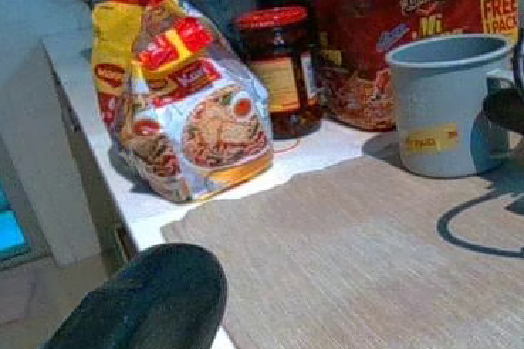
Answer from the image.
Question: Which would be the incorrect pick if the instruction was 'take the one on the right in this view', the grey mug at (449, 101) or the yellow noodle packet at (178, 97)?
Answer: the yellow noodle packet

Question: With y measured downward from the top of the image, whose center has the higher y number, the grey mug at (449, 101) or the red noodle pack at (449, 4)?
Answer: the grey mug

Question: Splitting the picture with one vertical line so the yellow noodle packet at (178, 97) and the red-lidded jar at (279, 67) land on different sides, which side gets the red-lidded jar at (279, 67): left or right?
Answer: right

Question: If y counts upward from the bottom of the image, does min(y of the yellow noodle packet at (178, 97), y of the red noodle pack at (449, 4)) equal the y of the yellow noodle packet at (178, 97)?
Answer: yes

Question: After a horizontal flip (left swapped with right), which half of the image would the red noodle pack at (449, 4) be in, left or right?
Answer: left

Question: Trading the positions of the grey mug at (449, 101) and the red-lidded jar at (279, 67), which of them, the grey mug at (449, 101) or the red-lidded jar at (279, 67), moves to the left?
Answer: the grey mug

